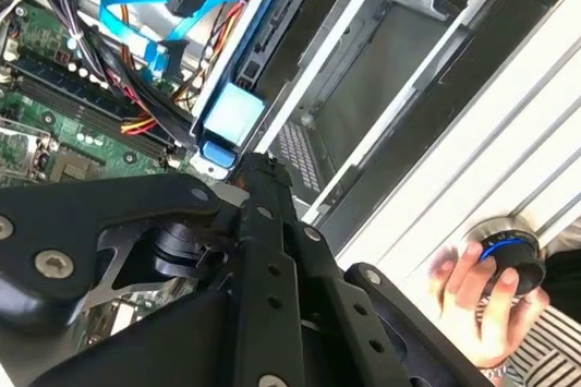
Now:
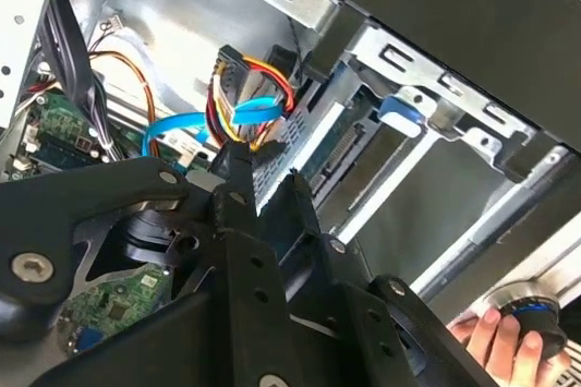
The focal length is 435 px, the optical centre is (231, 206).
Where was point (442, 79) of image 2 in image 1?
out of view
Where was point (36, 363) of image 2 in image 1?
on the gripper
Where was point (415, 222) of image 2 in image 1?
[376, 111]
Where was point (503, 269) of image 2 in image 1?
[447, 116]
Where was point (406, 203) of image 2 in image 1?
[369, 99]
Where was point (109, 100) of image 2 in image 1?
[87, 16]
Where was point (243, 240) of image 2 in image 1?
on the gripper
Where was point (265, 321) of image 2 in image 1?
on the gripper
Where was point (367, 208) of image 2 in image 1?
[316, 61]
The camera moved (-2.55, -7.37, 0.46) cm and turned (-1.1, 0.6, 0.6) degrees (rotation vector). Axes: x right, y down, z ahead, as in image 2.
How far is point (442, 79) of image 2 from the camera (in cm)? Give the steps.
Same point in image 1: out of view, so can't triangulate
Depth by eye: about 15.1 cm
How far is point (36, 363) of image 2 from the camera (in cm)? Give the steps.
Same point in image 1: it moves with the camera, so can't triangulate
Depth by eye: about 6.5 cm
